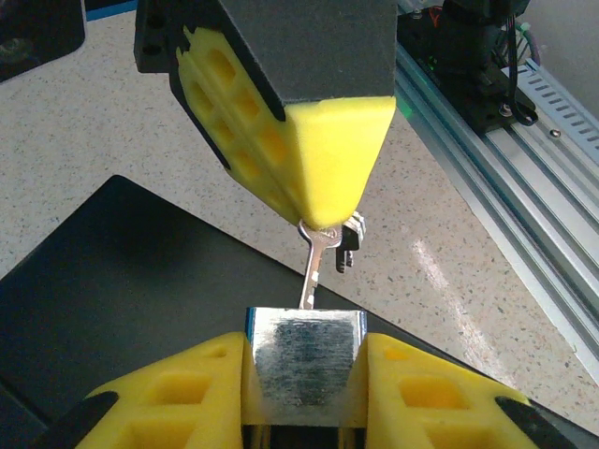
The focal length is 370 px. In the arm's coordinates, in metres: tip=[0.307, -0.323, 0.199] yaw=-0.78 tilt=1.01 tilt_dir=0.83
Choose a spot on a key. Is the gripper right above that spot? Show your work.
Key: pixel (323, 238)
Spot straight below the gripper: (304, 357)
Offset right in the image: about 0.006 m
Offset up in the image: about 0.034 m
Image right, in the arm's axes = (cos(yaw), sin(yaw)) = (cos(-0.78), sin(-0.78)) = (0.711, -0.703)
Image up, in the arm's axes = (-sin(yaw), cos(yaw)) = (0.703, 0.711)
Move = offset right * image right + offset up * image up = 0.006 * (0.711, -0.703) + 0.034 * (0.703, 0.711) = (0.028, 0.020) m
Target = tip + move = (0.307, -0.323) + (0.028, 0.020) = (0.335, -0.303) m
Distance to move = sqrt(0.028^2 + 0.020^2) = 0.034 m
Lined up (within 0.02 m)? 0.034 >= 0.02, so no
